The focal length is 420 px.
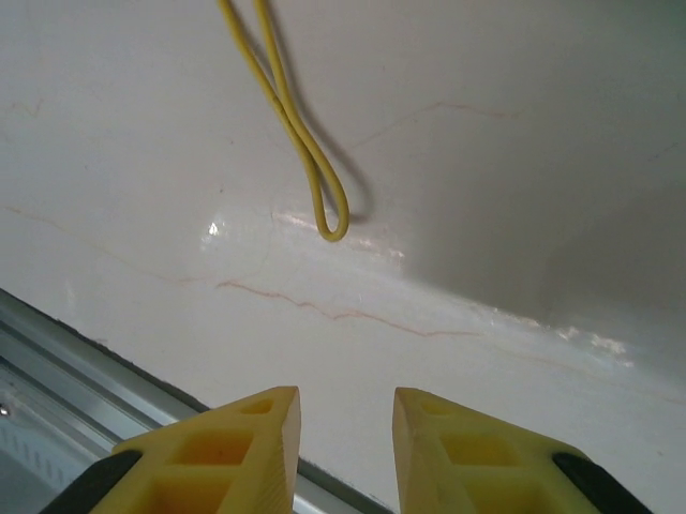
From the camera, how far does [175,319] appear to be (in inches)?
6.95

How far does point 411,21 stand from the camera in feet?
0.342

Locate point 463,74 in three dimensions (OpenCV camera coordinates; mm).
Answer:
(30, -45, 103)

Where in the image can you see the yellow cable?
(332, 236)

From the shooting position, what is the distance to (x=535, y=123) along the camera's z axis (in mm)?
100

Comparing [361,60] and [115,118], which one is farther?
[115,118]

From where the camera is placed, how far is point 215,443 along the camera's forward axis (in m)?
0.073

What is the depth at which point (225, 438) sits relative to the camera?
0.072 metres

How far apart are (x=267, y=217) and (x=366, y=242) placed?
0.035 meters

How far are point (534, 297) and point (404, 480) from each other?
0.061m

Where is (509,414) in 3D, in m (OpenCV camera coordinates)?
(0.051, 0.048, 0.126)

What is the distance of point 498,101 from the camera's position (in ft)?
0.334

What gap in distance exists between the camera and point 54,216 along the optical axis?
189 millimetres

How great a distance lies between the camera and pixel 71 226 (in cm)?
18.6

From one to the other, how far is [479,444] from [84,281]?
191mm

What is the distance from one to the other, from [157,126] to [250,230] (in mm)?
50

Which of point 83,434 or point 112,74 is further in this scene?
point 83,434

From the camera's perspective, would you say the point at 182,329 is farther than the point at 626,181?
Yes
